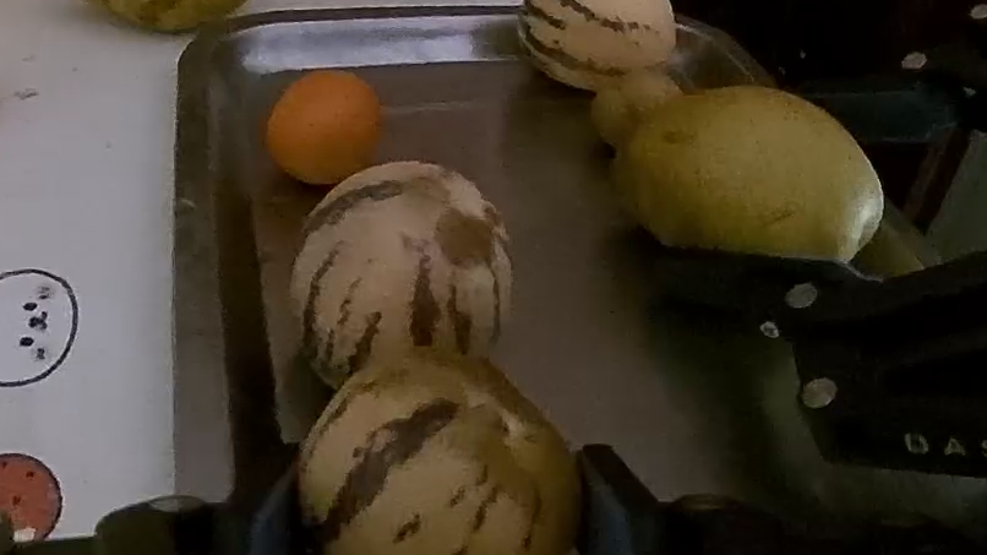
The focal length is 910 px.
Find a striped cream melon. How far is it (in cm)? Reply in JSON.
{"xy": [401, 260], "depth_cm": 17.8}
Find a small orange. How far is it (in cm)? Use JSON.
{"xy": [325, 121], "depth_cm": 24.6}
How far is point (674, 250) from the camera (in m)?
0.23
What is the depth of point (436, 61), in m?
0.33
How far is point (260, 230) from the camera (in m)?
0.24
